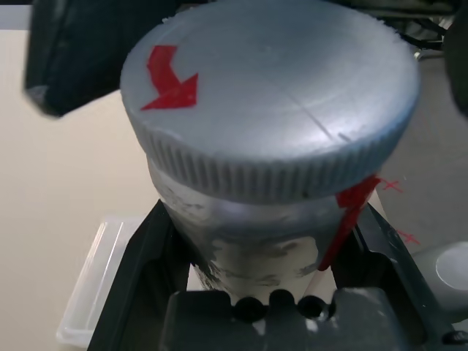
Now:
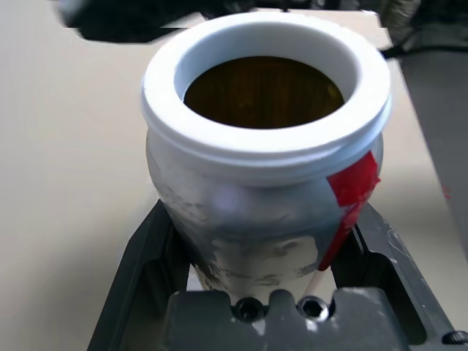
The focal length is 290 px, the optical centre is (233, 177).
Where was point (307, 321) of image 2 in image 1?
on the gripper
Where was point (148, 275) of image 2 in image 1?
on the gripper
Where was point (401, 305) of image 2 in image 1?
on the gripper
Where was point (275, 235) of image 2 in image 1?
on the gripper
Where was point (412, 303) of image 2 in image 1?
on the gripper
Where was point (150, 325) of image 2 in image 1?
on the gripper
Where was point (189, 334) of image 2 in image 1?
on the gripper
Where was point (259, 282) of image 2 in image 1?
on the gripper
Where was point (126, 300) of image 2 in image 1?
on the gripper
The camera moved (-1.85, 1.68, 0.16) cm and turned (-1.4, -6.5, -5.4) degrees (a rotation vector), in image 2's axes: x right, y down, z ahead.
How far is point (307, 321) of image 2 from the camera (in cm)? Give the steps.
Match in image 1: it moves with the camera, so can't triangulate
Estimated depth ≈ 5.7 cm
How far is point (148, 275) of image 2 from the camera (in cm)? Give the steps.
Match in image 1: it moves with the camera, so can't triangulate
Estimated depth ≈ 7.7 cm
